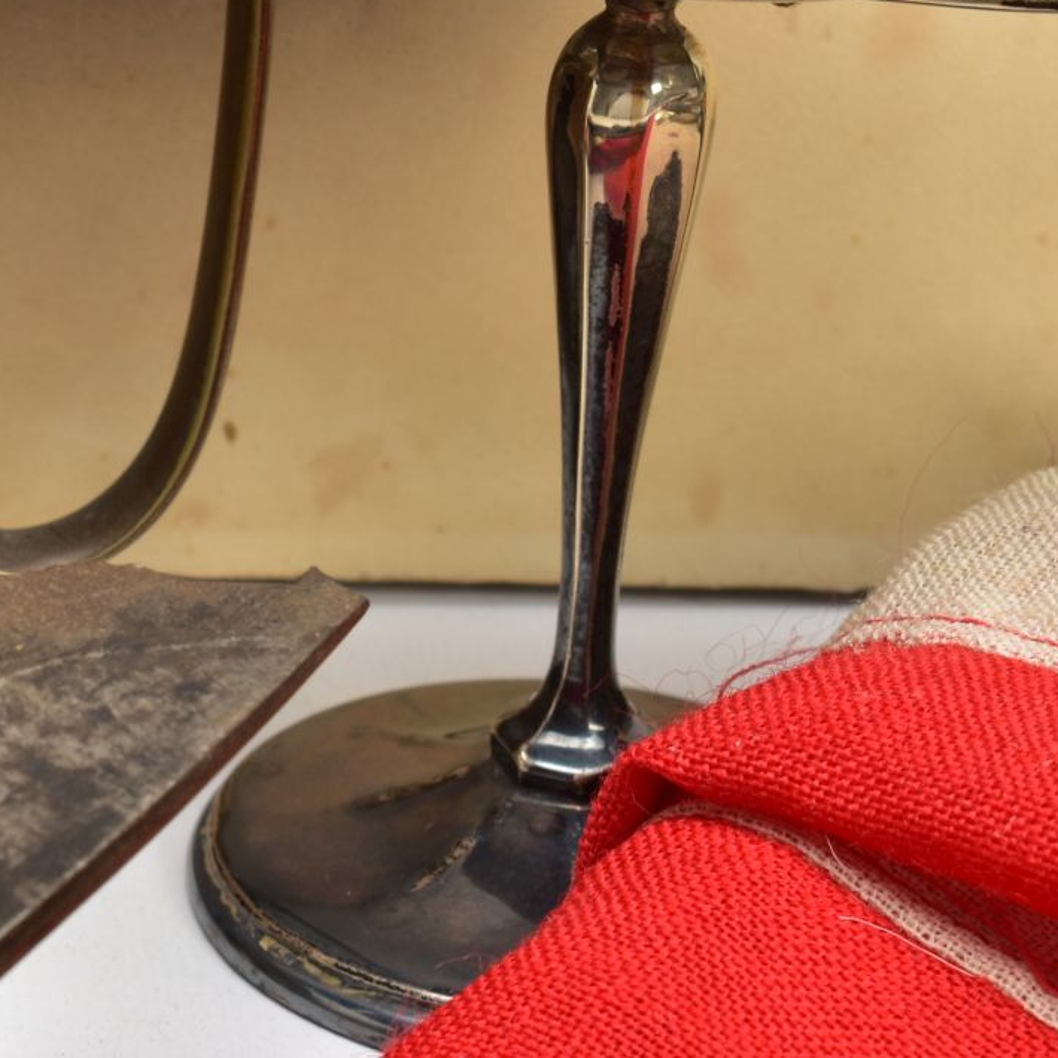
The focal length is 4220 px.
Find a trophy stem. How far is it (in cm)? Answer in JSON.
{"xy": [607, 349], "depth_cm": 42.3}
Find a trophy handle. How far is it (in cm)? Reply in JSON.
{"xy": [227, 172], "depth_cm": 45.5}
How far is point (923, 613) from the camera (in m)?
0.39
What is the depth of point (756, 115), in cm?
49.1
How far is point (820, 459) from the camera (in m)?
0.51
